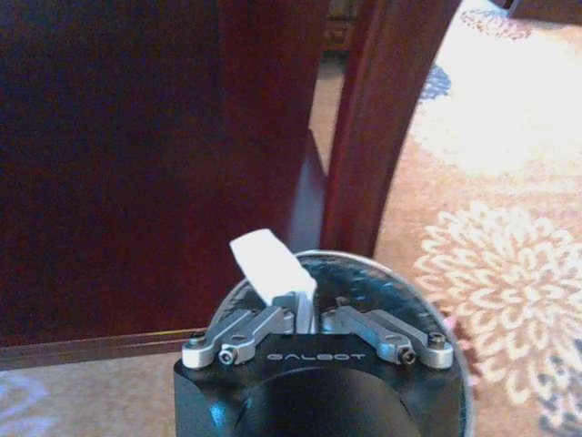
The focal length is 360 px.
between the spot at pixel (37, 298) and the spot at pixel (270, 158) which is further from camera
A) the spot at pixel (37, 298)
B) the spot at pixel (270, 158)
B) the spot at pixel (270, 158)
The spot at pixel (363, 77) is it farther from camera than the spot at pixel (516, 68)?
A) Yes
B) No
B) No
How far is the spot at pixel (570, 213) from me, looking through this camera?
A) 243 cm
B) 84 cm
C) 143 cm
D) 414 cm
B) 84 cm
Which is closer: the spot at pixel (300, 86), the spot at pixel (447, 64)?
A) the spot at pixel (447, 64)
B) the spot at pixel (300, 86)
B) the spot at pixel (300, 86)
